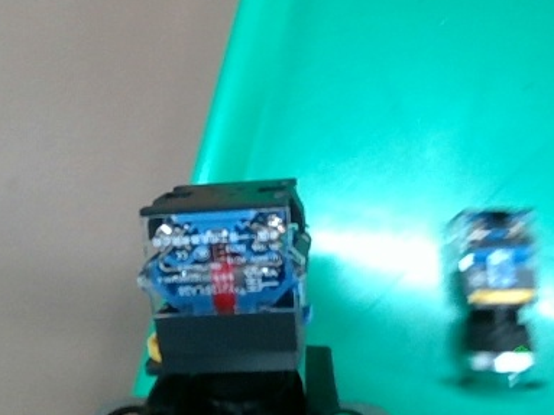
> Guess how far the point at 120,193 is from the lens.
12 in from the camera.
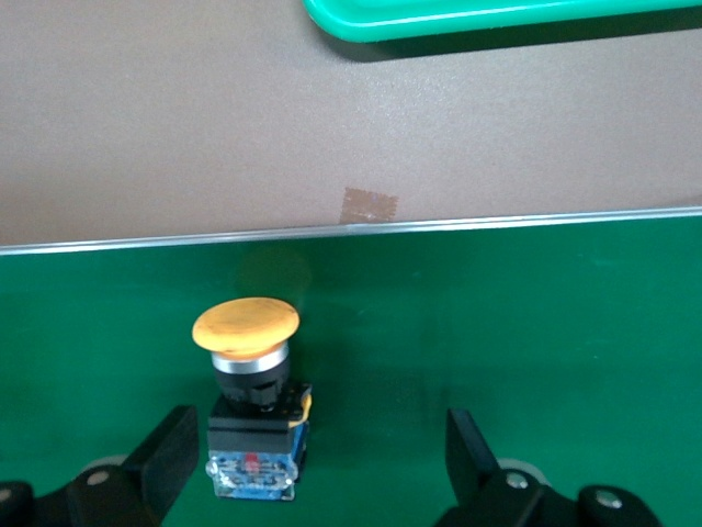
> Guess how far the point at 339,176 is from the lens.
9 in from the camera.
